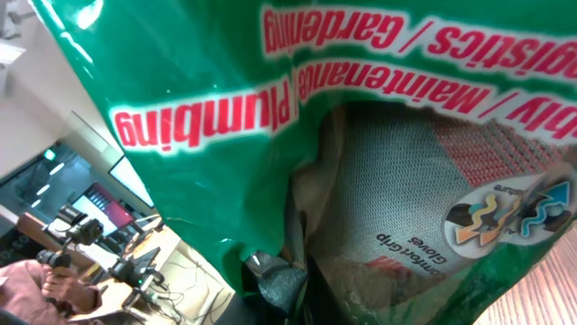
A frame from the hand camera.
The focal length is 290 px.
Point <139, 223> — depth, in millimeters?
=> 2055 millimeters
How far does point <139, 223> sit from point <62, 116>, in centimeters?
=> 179.2 centimeters
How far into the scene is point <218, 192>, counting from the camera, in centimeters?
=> 6.7 centimeters
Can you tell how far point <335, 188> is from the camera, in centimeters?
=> 9.0 centimeters
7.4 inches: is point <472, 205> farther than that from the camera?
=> nope
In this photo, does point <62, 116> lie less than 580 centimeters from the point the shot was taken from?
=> yep
